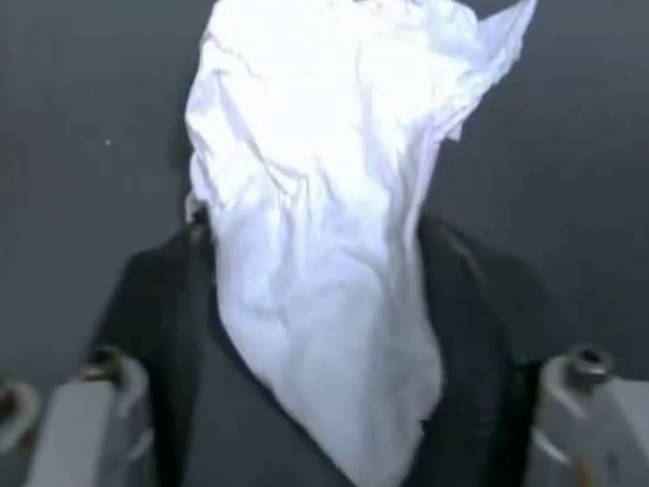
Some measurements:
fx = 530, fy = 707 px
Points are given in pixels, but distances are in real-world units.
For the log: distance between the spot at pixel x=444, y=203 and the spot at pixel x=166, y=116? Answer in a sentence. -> The direct distance between the spot at pixel x=444, y=203 and the spot at pixel x=166, y=116 works out to 7.9 cm.
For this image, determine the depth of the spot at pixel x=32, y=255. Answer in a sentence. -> From where the picture was taken, the spot at pixel x=32, y=255 is about 12.0 cm away.
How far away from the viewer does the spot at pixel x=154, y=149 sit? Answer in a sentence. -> From where the picture was taken, the spot at pixel x=154, y=149 is about 14.2 cm away.
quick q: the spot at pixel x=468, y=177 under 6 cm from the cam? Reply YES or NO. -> NO
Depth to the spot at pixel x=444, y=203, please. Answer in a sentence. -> From where the picture was taken, the spot at pixel x=444, y=203 is about 14.6 cm away.
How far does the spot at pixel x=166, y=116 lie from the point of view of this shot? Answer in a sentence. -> The camera sees the spot at pixel x=166, y=116 at a depth of 14.9 cm.
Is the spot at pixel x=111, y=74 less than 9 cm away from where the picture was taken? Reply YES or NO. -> NO
